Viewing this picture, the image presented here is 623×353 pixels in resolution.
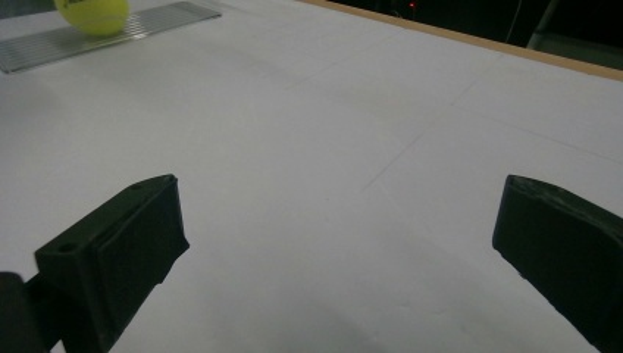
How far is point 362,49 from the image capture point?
1.143ft

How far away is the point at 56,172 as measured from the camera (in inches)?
7.59

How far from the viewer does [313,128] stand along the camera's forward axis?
23.4cm

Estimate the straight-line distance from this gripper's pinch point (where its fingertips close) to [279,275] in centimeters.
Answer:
5.6

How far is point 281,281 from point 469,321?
82 mm

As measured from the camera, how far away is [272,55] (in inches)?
13.08

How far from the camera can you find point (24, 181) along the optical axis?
0.187 m

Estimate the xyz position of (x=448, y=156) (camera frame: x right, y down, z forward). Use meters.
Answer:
(0.092, -0.013, 0.214)

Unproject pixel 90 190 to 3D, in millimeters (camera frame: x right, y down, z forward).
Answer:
(-127, 8, 183)

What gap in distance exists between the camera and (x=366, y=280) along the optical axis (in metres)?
0.146

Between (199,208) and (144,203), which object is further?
(199,208)

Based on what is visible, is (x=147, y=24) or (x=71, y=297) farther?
(x=147, y=24)

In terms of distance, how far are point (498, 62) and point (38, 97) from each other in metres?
0.427

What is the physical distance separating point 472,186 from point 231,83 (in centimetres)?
21.1

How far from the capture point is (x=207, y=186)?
18.8 centimetres

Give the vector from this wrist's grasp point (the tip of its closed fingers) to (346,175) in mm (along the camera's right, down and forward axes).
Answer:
(13, -7, 85)

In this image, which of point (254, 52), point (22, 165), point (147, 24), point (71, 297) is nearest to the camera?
point (71, 297)

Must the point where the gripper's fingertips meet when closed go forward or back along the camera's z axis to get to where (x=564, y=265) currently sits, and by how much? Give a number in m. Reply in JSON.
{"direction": "back", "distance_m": 0.041}

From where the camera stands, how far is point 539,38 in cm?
128.0

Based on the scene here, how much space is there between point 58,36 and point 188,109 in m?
0.238

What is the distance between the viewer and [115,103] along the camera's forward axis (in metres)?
0.254

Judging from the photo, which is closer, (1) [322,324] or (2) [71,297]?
(2) [71,297]

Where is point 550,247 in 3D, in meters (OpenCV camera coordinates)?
(0.056, 0.017, 0.075)

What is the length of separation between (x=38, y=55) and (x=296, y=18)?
0.943 feet

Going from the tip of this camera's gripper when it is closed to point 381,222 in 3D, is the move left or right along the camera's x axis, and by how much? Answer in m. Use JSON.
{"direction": "right", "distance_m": 0.029}

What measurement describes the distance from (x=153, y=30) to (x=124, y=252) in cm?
39.3

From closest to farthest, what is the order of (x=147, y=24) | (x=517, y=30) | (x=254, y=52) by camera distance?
(x=254, y=52), (x=147, y=24), (x=517, y=30)
